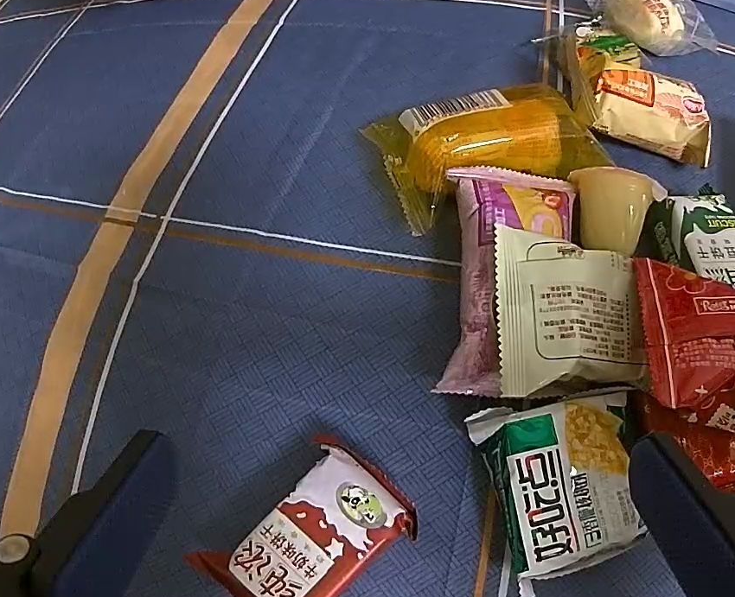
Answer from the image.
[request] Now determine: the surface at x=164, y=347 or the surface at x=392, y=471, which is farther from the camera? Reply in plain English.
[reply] Checking the surface at x=164, y=347 against the surface at x=392, y=471, the farther from the camera turns out to be the surface at x=164, y=347.
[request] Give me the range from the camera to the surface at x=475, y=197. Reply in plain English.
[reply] The surface at x=475, y=197 sits 22.4 centimetres from the camera.
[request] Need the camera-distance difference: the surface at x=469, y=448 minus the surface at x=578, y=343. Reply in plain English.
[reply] From the viewpoint, the surface at x=469, y=448 is farther than the surface at x=578, y=343 by approximately 3.2 centimetres.
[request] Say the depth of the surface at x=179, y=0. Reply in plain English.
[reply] The surface at x=179, y=0 sits 39.1 centimetres from the camera.
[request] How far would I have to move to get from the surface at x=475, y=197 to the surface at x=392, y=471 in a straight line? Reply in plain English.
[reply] Straight-line distance, the surface at x=475, y=197 to the surface at x=392, y=471: 12.2 centimetres.
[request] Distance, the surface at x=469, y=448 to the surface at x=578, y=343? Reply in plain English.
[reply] In the real scene, the surface at x=469, y=448 and the surface at x=578, y=343 are separated by 6.6 centimetres, point to point.
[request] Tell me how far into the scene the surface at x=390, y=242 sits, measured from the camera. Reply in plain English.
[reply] The depth of the surface at x=390, y=242 is 26.0 centimetres.
